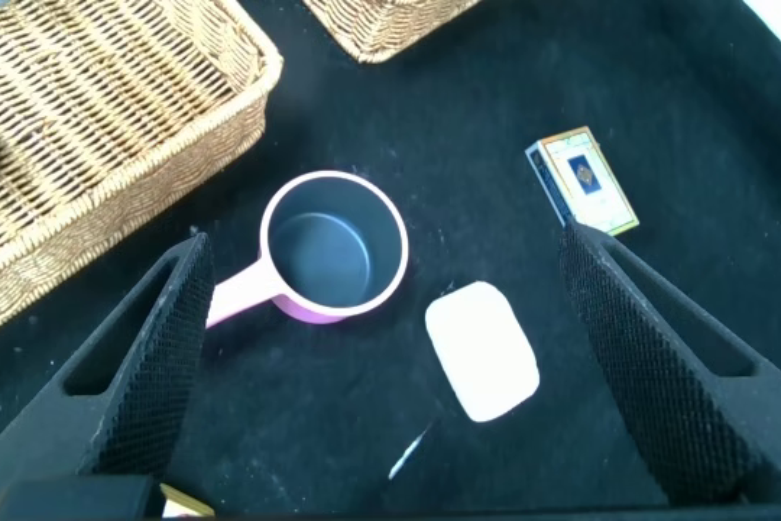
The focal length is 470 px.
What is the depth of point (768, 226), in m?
0.460
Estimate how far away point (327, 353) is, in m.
0.301
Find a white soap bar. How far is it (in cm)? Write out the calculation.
Pixel: (475, 330)
Edge pixels: (454, 292), (512, 407)
Size in pixels = sqrt((512 - 454)**2 + (407 - 292)**2) = 129 px
Physical size ~ 8.3 cm
Depth = focal length * physical size / size in pixels = 470 * 8.3 / 129 = 30.2 cm
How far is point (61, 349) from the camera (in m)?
0.260
